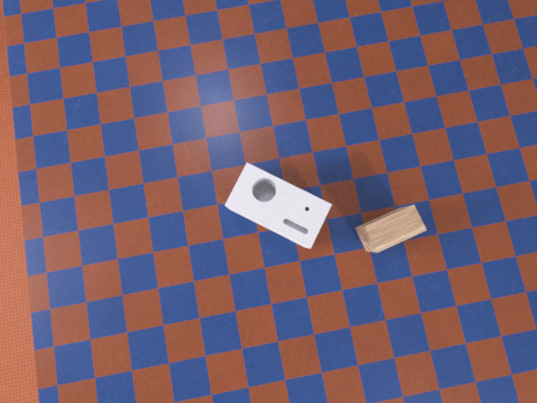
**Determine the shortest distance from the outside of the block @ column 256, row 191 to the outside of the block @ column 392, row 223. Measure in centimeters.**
4.4 cm

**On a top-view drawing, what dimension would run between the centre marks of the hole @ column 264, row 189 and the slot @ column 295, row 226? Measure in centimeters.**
5.2 cm

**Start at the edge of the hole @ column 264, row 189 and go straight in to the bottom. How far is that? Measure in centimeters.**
2.6 cm

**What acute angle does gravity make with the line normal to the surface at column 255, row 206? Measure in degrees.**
0°

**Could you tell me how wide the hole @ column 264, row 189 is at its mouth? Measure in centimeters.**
2.6 cm

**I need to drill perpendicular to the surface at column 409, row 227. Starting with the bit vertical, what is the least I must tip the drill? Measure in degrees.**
0°

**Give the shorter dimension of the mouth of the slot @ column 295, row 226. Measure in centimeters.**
0.6 cm

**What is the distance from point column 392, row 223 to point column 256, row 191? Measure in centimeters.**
15.6 cm

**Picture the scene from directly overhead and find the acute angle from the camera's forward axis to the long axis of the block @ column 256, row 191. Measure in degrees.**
64°

